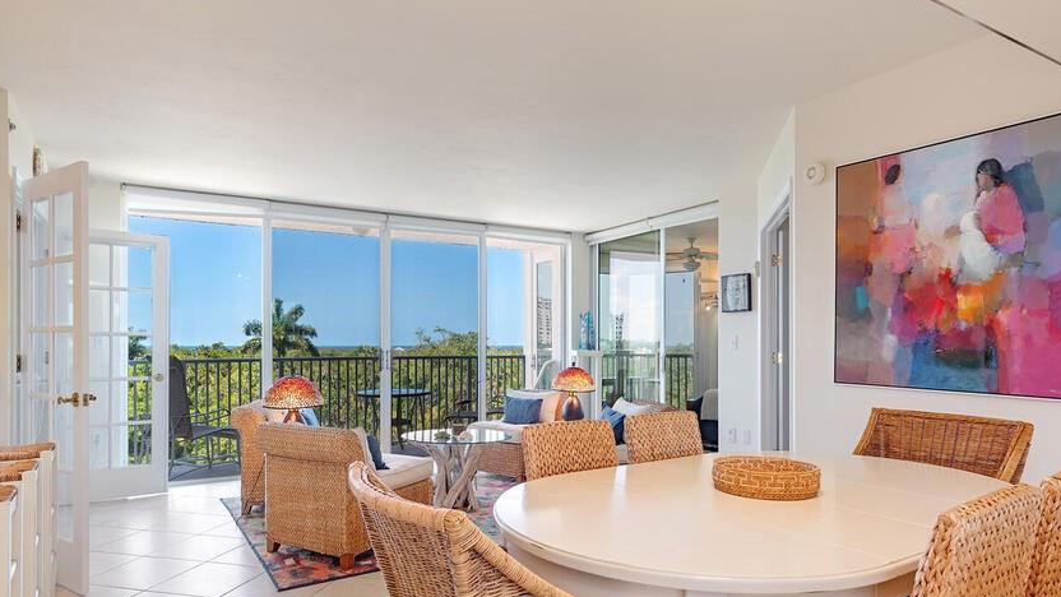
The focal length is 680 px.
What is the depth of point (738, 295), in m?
5.449
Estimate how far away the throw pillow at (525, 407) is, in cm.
587.9
